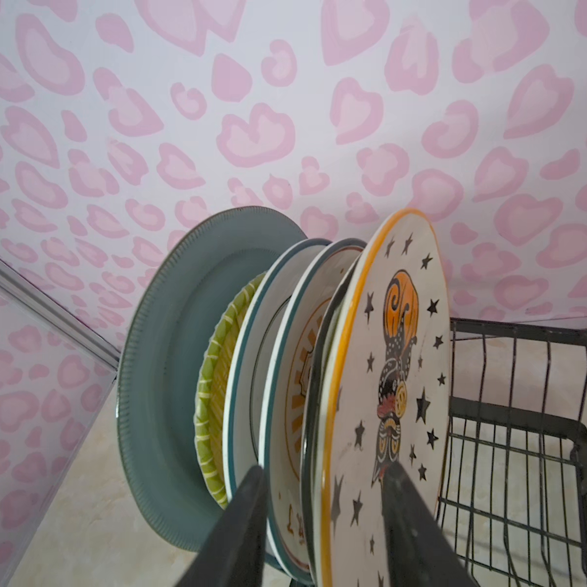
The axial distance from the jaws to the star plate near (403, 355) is 12 centimeters.
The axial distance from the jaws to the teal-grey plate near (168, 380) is 8 centimeters.
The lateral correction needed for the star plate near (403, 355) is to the right.
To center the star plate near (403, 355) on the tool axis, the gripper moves 6 centimeters to the right and 5 centimeters down.
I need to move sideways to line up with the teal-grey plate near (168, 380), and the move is 8 centimeters to the left.
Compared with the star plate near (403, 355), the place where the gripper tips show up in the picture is lower.
